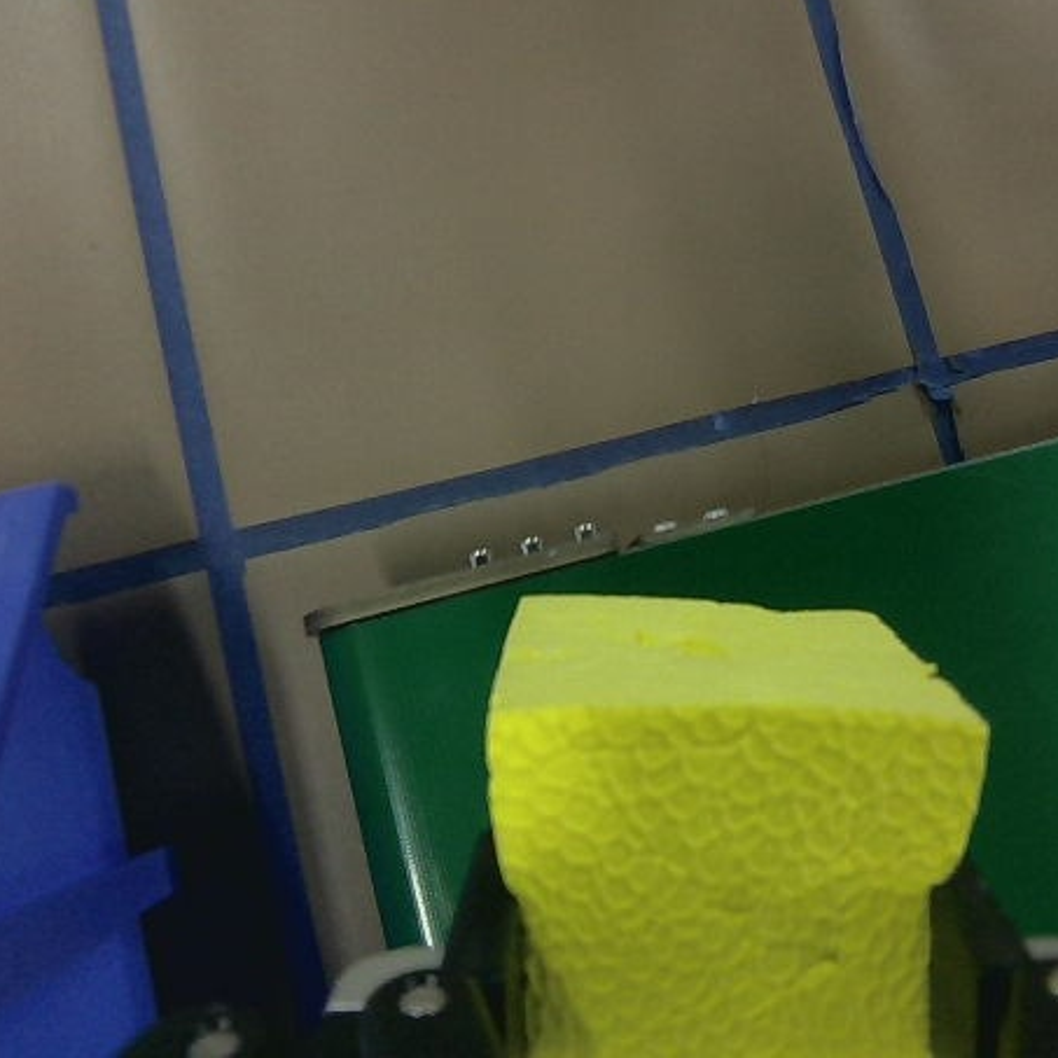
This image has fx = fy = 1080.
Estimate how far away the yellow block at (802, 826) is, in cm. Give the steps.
Physical size ≈ 5.8 cm
Opposite edges: (493, 826), (970, 826)
Size in pixels = 970 - 493 = 477 px
Distance from the camera = focal length · physical size / size in pixels = 1080 · 5.8 / 477 = 13.1 cm
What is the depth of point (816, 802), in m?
0.130
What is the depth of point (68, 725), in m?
0.288
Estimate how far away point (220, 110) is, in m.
0.360
